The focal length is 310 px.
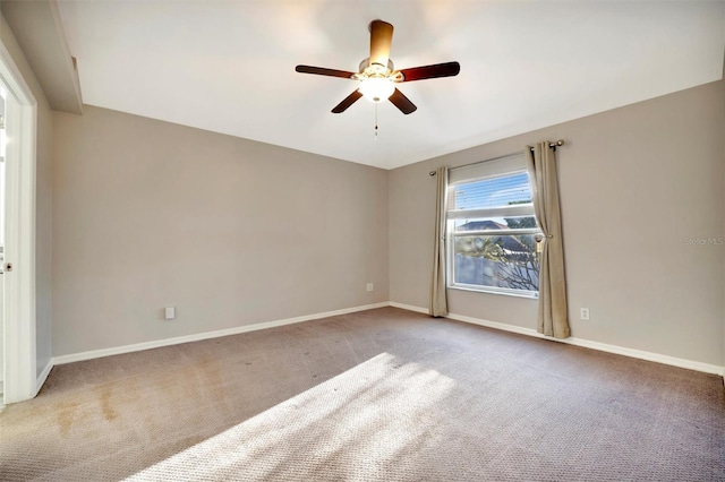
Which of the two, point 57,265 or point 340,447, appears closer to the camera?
point 340,447

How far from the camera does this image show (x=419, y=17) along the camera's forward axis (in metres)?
1.85

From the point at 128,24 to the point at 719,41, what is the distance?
3.83 metres

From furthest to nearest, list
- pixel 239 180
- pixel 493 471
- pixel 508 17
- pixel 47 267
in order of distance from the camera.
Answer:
pixel 239 180
pixel 47 267
pixel 508 17
pixel 493 471

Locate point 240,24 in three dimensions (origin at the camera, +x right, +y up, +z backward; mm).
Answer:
(-751, 1337, -1918)

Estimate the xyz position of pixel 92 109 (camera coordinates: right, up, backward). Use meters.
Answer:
(-2.53, 1.24, -2.92)

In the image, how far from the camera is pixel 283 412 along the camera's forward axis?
1.96m

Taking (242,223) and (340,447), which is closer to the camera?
(340,447)

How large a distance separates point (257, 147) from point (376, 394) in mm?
3157

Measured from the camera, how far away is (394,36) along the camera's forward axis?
2.02 m

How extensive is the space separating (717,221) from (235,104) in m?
4.24

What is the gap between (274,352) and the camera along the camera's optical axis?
9.99 ft

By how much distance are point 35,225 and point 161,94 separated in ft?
4.62

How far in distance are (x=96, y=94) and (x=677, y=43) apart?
177 inches

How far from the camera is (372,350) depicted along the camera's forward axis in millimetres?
3092

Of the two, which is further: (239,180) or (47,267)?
(239,180)

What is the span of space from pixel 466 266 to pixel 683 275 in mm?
2128

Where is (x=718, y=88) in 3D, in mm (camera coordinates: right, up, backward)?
(2860, 1223, -2498)

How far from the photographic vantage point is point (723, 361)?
243 centimetres

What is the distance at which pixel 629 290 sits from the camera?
2918mm

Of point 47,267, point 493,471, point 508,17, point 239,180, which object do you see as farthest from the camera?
point 239,180

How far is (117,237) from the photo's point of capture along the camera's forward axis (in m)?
3.02

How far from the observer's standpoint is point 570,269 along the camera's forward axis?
3.29 m
